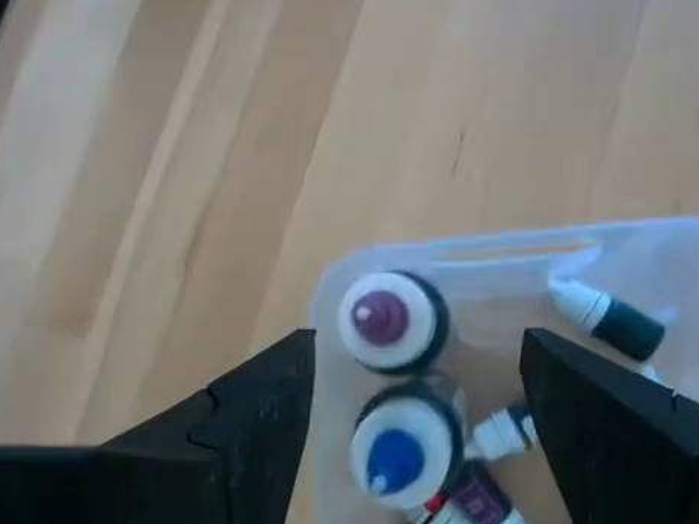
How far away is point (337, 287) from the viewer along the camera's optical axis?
0.247 meters

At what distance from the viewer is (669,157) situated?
22.2 cm

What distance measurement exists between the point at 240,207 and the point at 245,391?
0.204 meters

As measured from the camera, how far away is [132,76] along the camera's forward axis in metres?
0.298

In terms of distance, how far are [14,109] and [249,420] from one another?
34.0 centimetres

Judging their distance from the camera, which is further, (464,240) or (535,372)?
(464,240)

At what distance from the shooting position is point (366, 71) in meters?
0.263

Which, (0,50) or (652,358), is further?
(0,50)

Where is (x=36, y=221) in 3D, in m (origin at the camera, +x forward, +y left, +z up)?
(0.296, 0.188, 0.024)

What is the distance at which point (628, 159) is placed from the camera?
22.6cm

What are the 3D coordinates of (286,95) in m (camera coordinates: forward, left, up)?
(0.272, 0.035, 0.092)

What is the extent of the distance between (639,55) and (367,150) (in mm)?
140

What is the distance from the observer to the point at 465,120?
247 mm

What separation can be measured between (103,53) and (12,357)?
19.1cm

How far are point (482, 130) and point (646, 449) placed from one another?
0.204 metres

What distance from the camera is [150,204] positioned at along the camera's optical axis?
11.03 inches

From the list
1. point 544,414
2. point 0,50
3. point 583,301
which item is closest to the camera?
point 544,414

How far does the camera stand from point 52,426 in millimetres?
271

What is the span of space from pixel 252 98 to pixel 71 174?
0.121 m

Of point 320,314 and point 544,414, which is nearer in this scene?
point 544,414

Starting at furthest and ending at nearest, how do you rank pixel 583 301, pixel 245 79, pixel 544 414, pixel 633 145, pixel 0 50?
pixel 0 50 → pixel 245 79 → pixel 633 145 → pixel 583 301 → pixel 544 414

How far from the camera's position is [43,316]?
0.284 m

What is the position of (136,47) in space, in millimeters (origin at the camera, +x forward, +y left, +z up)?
(300, 130, 131)
